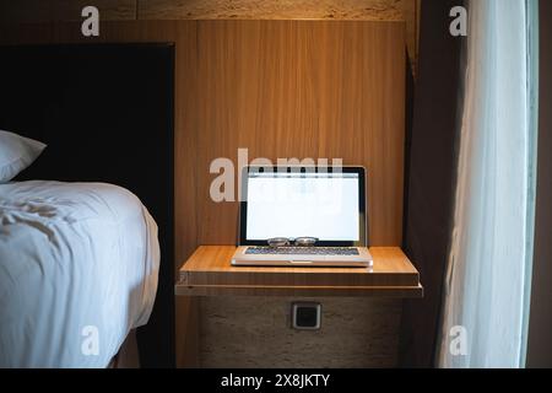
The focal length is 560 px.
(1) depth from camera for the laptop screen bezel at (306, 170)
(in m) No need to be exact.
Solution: The camera is 1.47 m from the laptop screen bezel at (306, 170).
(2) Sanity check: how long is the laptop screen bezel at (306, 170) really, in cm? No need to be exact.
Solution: Around 33 cm long.
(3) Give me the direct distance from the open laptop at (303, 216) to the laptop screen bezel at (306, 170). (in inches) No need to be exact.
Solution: Close to 5 in.
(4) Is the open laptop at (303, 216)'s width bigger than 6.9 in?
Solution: Yes.
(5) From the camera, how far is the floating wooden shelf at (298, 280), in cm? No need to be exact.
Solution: It's about 127 cm away.
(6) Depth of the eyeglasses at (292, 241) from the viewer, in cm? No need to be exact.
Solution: It's about 141 cm away.
